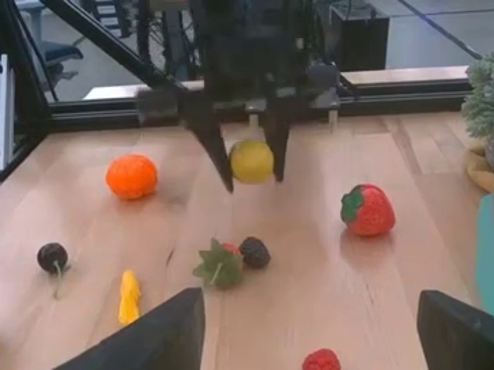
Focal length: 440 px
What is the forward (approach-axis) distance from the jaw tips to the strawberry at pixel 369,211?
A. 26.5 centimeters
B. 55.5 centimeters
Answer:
A. 26.5 centimeters
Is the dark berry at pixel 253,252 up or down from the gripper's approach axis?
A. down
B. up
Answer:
A. down
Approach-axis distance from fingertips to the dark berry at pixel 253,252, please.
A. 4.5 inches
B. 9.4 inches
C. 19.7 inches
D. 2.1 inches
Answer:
B. 9.4 inches
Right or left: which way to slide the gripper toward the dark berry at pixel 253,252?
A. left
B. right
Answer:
A. left
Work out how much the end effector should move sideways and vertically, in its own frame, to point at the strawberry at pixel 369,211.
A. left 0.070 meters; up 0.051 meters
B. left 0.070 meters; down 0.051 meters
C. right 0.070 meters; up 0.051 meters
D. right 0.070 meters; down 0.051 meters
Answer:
D. right 0.070 meters; down 0.051 meters
